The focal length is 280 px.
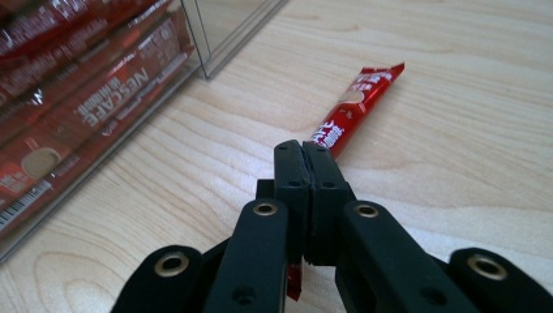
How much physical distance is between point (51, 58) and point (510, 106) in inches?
8.80

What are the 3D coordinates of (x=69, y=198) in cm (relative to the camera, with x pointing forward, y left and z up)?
(14.1, 10.3, -2.1)

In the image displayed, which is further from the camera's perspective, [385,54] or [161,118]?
[385,54]

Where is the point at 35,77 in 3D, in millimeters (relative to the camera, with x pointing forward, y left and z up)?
(107, 91, 30)

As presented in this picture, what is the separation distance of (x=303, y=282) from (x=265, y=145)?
0.07 meters

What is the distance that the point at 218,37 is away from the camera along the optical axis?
7.65 inches

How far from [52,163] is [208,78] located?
0.10 m

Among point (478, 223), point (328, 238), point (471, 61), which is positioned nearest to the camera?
point (328, 238)

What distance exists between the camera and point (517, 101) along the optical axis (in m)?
0.16

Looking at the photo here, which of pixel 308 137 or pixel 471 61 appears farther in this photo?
pixel 471 61

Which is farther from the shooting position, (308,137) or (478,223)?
(308,137)

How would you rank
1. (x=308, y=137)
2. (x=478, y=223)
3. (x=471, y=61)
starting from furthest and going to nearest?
(x=471, y=61), (x=308, y=137), (x=478, y=223)

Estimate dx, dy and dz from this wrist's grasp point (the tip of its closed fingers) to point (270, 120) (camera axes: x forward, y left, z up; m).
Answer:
(0.049, 0.012, 0.027)

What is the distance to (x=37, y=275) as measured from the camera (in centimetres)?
12.1

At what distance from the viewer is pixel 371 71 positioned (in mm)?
169

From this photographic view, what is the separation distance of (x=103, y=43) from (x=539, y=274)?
203mm

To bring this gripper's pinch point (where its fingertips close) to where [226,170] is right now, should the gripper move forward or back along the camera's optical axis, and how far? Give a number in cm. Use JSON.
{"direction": "forward", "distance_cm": 3.3}

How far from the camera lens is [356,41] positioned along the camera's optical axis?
198 mm

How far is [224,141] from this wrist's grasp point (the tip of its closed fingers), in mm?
58

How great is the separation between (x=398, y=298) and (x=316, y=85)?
146mm

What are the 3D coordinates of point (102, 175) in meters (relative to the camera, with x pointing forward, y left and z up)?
(0.147, 0.091, -0.010)

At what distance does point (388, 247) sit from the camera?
5.9 cm

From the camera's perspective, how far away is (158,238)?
0.418ft

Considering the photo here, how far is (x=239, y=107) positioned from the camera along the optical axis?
0.17 meters

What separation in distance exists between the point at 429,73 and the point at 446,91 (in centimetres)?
1.7

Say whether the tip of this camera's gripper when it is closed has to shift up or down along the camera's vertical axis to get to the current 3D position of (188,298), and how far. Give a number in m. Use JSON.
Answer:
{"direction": "down", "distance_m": 0.018}

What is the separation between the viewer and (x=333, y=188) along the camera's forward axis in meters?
0.08
